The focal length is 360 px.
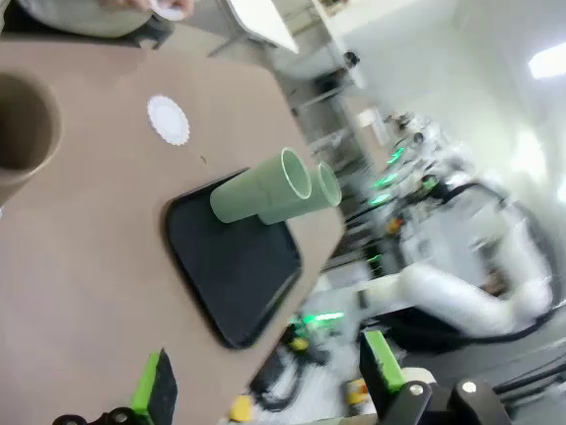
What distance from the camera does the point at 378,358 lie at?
0.112m

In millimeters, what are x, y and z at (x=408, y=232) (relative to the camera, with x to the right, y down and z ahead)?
(951, 149, 2593)

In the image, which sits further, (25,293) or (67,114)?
(67,114)

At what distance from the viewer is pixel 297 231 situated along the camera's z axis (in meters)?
0.834

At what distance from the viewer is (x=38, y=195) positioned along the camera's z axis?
324 millimetres

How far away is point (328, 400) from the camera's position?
1.008 m

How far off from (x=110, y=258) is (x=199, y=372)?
0.198 m

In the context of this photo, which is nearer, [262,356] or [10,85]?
[10,85]

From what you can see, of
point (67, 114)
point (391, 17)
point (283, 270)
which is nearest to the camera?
point (67, 114)

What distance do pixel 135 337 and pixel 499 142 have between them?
14.732ft

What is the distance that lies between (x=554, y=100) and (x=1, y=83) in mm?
4164

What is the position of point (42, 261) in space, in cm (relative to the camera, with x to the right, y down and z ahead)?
(-25.0, 5.2, 31.2)

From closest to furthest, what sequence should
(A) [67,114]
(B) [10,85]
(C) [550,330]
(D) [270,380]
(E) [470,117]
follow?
(B) [10,85] → (A) [67,114] → (D) [270,380] → (C) [550,330] → (E) [470,117]

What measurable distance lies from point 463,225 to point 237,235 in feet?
7.249

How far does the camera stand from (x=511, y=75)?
3546mm

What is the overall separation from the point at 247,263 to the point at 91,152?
12.94 inches

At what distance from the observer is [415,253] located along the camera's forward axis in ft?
8.247

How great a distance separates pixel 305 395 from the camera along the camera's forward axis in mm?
906

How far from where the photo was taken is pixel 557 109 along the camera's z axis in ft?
9.316

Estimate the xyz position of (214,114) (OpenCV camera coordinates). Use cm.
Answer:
(-13.3, -19.1, 67.3)

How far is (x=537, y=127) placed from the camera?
337.9 cm

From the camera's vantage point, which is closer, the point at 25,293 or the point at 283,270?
the point at 25,293

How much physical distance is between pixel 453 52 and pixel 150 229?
4.644 metres
